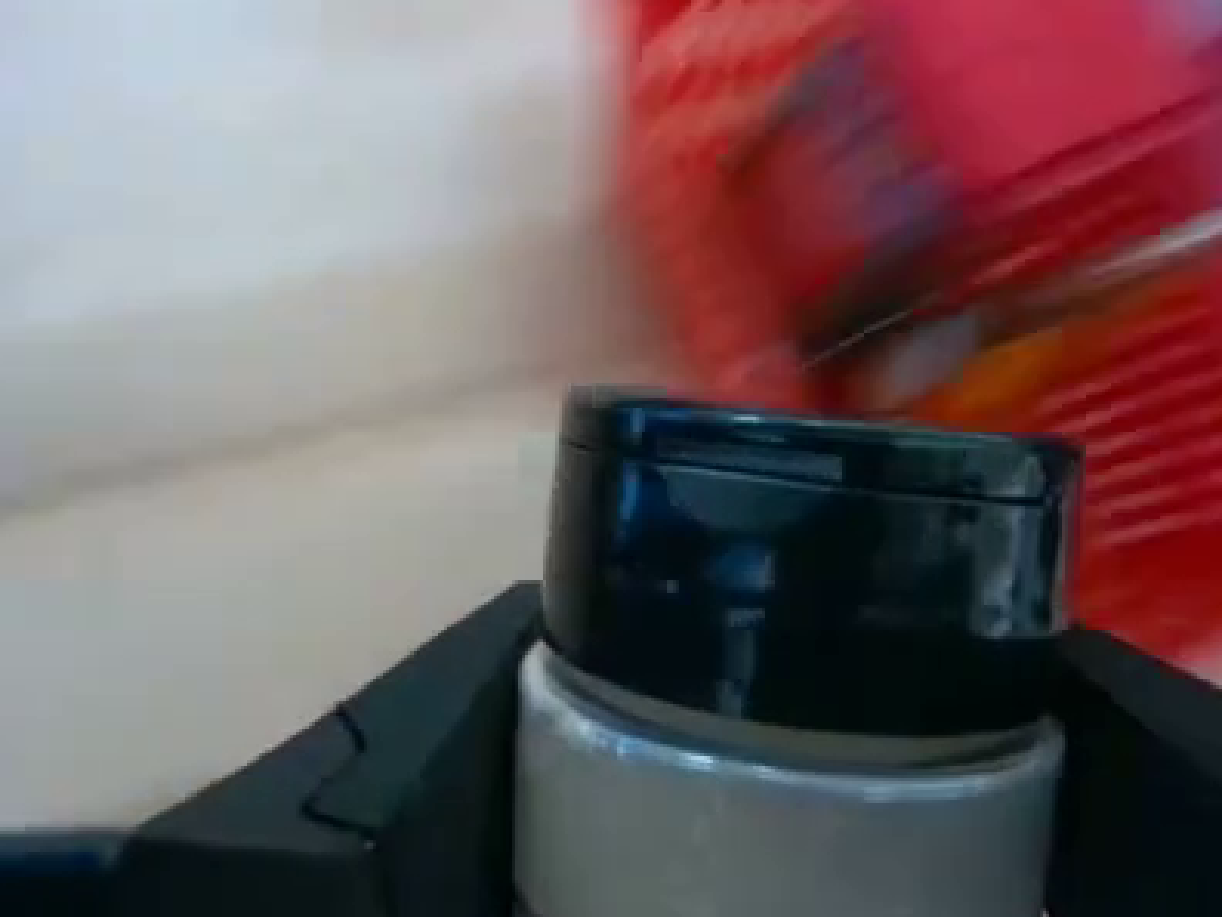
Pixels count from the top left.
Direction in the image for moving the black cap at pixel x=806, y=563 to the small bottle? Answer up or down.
Down.

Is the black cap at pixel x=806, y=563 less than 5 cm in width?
Yes.

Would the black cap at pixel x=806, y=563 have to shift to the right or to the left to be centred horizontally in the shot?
Left.

